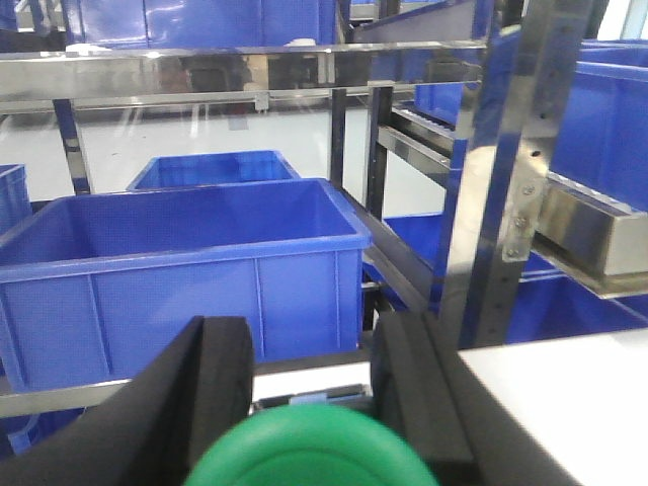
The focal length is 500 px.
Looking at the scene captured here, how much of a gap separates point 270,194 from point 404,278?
286mm

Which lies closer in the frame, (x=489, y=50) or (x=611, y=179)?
(x=489, y=50)

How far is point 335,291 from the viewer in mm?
633

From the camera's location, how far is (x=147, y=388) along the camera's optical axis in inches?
3.39

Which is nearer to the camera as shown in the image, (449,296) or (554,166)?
(449,296)

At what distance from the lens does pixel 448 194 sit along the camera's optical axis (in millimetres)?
619

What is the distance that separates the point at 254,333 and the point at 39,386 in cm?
26.3

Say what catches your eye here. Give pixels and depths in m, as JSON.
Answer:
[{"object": "green button", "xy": [313, 451], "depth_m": 0.074}, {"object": "ribbed crate", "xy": [191, 274], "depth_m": 0.591}]

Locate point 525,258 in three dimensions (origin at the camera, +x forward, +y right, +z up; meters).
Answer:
(0.703, 0.302, -0.052)

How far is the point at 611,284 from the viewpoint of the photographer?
23.44 inches

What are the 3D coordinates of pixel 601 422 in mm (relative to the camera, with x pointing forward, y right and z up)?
(513, 298, -206)

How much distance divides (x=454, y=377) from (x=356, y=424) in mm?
27

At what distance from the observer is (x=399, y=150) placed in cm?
109.6

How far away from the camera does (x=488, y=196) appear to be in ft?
2.137

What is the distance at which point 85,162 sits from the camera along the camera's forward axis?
1.201 metres

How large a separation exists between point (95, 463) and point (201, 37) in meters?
0.869

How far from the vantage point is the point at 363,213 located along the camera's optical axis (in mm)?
1113
